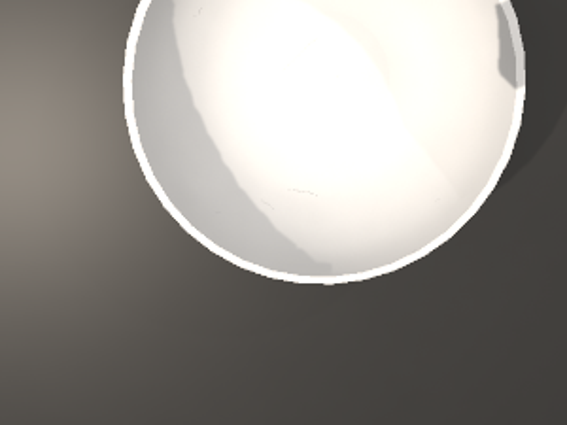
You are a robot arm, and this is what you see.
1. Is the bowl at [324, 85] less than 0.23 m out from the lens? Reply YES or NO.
NO.
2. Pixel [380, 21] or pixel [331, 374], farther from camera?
Pixel [331, 374].
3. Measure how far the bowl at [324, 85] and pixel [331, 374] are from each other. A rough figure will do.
0.13 m.
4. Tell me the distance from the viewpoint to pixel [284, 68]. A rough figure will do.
0.30 m.
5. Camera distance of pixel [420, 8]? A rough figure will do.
0.29 m.
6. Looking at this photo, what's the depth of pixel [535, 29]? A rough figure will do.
0.30 m.
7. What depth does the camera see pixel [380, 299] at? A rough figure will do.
0.34 m.
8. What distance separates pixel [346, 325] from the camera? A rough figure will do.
0.34 m.
